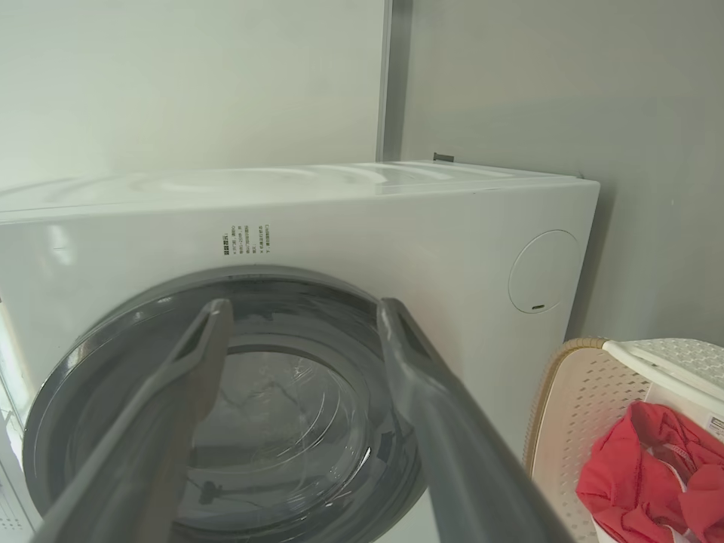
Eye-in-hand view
How far does the point at [485, 268] lie from the point of view of this shot? -> 472 mm.
How far back from the lens is the point at [283, 283]? -> 373 mm.
What's the depth to the point at [549, 105]? -> 587 mm.
